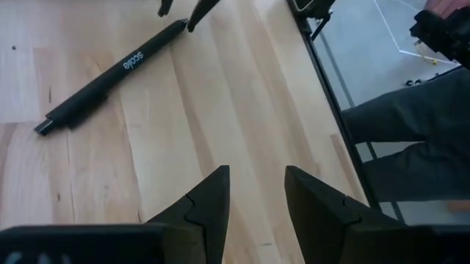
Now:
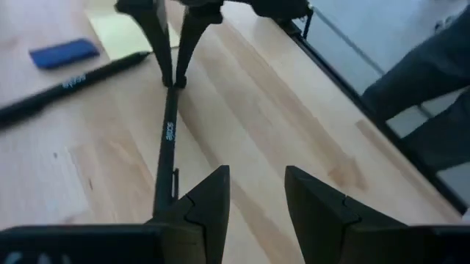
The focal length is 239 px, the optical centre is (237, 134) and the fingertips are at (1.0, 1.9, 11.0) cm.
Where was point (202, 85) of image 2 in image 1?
[205, 38]
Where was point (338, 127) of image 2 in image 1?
[315, 133]
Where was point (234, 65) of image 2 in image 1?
[241, 35]
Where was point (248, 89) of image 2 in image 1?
[247, 64]
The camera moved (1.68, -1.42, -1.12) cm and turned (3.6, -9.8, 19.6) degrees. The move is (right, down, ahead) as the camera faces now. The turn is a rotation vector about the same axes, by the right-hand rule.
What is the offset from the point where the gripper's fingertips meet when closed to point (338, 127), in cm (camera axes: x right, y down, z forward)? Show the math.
In image 1: (315, 133)
Lens distortion: small
Without the rotation = (315, 133) rotated by (-3.6, 9.8, -19.6) degrees = (360, 113)
Disparity in x = 360 − 338 = 22 px
Pixels from centre = 360 − 237 = 123 px
Depth = (focal length × move right − pixels from centre × move ahead) / disparity = (239 × 1.68 − 123 × (-1.12)) / 22 = (401.52 − (-137.76)) / 22 = 539.28 / 22 = 24.5 cm
Right of the camera = (x − centre x) × depth / focal length = (338 − 237) × 24.5 / 239 = 10.4 cm
Down from the camera = (y − centre y) × depth / focal length = (127 − 134) × 24.5 / 239 = -0.7 cm
Offset = (right, down, depth) − fingertips = (10.4, -0.7, 24.5) − (1.0, 1.9, 11.0) = (9.4, -2.6, 13.5) cm
Between the fingers? no
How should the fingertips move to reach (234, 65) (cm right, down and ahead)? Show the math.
In image 1: (241, 35)
Lens distortion: small
Without the rotation = (241, 35) rotated by (-3.6, 9.8, -19.6) degrees = (250, 49)
Disparity in x = 250 − 234 = 16 px
Pixels from centre = 250 − 237 = 13 px
Depth = (focal length × move right − pixels from centre × move ahead) / disparity = (239 × 1.68 − 13 × (-1.12)) / 16 = (401.52 − (-14.56)) / 16 = 416.08 / 16 = 26.0 cm
Right of the camera = (x − centre x) × depth / focal length = (234 − 237) × 26.0 / 239 = -0.3 cm
Down from the camera = (y − centre y) × depth / focal length = (65 − 134) × 26.0 / 239 = -7.5 cm
Offset = (right, down, depth) − fingertips = (-0.3, -7.5, 26.0) − (1.0, 1.9, 11.0) = (-1.3, -9.4, 15.0) cm
Between the fingers? no
